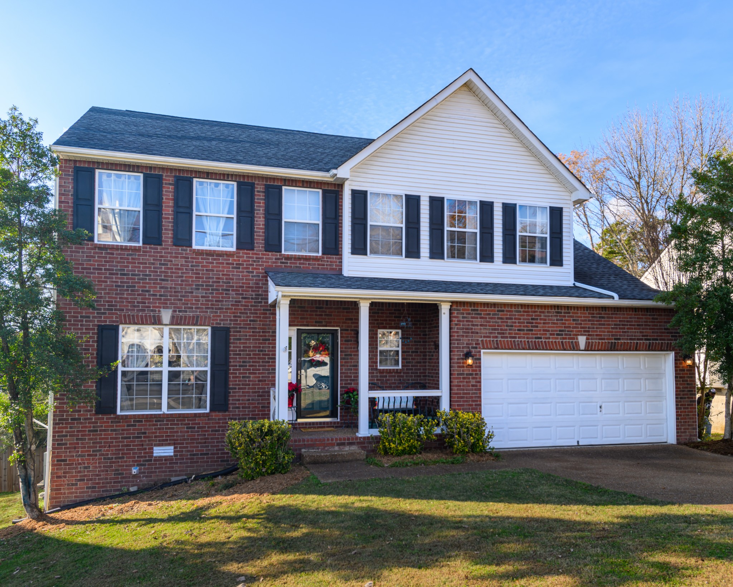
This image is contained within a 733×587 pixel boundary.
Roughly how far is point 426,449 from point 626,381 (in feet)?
16.3

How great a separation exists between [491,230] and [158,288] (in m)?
7.38

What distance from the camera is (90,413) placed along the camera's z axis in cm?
1005

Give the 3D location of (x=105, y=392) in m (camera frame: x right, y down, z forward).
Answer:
(-4.89, 1.85, 10.13)

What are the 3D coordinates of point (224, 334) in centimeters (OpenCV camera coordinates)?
(-285, 82, 1085)

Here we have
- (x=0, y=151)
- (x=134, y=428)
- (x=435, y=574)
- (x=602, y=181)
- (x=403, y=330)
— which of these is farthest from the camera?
(x=602, y=181)

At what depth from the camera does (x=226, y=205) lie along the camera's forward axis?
440 inches

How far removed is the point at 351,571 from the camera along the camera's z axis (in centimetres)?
530

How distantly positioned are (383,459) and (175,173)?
6.94 m

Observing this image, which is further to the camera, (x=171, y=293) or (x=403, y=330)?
(x=403, y=330)

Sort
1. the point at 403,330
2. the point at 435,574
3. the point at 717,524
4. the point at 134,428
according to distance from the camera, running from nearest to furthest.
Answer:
the point at 435,574 < the point at 717,524 < the point at 134,428 < the point at 403,330

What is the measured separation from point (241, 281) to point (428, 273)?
4105 mm

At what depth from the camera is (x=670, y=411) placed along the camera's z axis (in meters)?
12.3

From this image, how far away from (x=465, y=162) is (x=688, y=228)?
16.6 feet

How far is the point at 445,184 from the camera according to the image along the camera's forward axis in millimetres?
12359

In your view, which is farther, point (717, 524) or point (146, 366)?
point (146, 366)

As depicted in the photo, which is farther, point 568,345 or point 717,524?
point 568,345

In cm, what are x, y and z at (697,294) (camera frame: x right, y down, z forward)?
(700, 3, 1142)

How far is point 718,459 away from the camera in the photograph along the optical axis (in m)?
10.6

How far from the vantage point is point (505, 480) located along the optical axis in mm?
8633

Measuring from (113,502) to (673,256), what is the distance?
1866cm

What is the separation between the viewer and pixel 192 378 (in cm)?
1067

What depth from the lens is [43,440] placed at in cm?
1483
